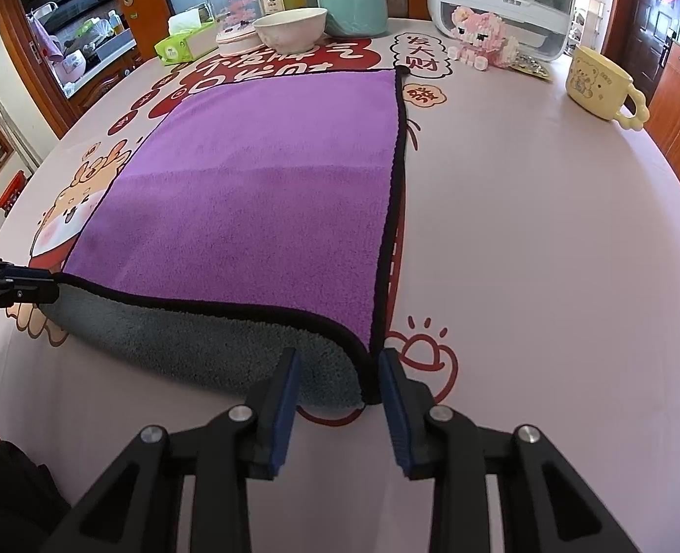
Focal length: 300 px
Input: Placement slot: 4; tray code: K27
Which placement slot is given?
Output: Slot 4
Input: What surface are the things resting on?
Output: A table with a pale pink printed cover
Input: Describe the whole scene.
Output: A purple cloth with a black border is spread out, with its near edge folded up to show a grey underside. A black gripper is at the folded edge, and another black gripping tip is at the left. A bowl, a tissue pack, a pink figure and a mug sit further back.
Input: In this picture, how far from the camera is the white bowl at column 291, row 28?
Output: 30 cm
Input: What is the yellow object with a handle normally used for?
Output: Holding drinks
